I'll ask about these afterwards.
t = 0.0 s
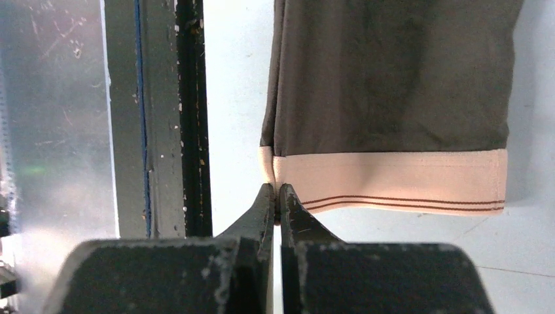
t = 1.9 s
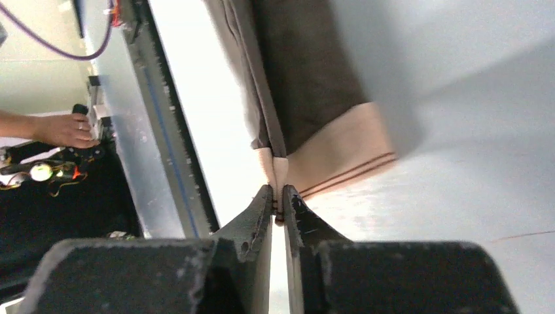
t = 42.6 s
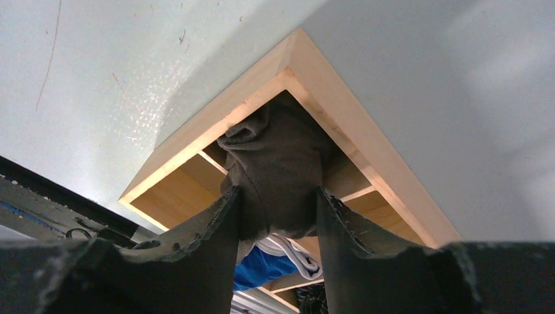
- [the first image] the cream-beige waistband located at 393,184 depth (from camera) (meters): 0.170
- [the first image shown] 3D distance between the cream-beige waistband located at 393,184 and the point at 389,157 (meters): 0.016
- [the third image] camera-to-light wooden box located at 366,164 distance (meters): 0.137
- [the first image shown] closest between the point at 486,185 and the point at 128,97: point at 486,185
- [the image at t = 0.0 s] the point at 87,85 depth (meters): 0.360
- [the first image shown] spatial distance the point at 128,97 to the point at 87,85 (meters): 0.093
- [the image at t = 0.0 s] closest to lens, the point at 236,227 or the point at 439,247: point at 439,247
